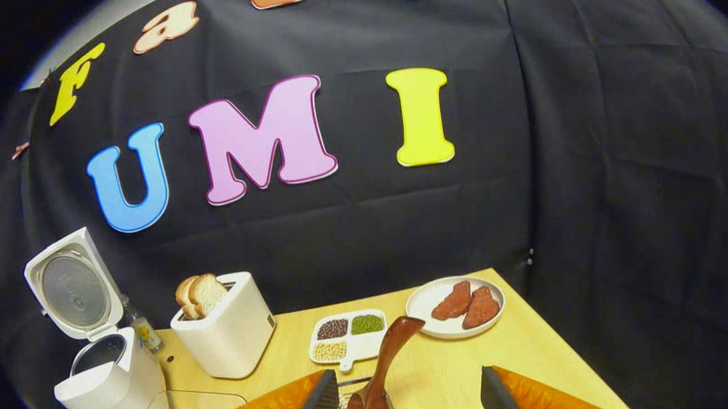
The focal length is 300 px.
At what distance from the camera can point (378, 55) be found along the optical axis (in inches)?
27.40

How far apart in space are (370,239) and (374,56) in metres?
0.566

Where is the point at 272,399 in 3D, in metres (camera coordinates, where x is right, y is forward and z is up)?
(-0.045, 0.098, -0.095)

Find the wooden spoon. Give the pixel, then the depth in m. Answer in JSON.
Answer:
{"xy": [386, 366], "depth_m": 0.268}

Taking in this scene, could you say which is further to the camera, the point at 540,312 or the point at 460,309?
the point at 540,312

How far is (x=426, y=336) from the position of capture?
1.512 feet

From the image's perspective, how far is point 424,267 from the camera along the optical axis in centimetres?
79.9

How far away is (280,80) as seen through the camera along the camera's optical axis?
681mm

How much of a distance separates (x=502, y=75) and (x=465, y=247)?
24.24 inches

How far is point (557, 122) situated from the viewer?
0.667 metres

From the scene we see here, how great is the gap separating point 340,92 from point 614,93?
2.282ft

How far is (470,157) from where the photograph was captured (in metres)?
0.761

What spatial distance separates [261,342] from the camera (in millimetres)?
522

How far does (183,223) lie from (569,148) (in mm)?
1096

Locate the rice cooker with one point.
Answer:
[110, 397]

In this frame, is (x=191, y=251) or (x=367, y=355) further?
(x=191, y=251)

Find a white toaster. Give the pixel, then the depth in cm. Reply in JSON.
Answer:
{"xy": [227, 329], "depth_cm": 44.0}

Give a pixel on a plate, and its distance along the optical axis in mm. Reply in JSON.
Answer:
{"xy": [433, 297], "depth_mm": 568}

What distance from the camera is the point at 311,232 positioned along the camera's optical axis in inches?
29.66

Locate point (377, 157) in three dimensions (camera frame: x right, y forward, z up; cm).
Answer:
(3.1, 73.7, 13.5)

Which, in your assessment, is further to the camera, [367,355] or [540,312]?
[540,312]
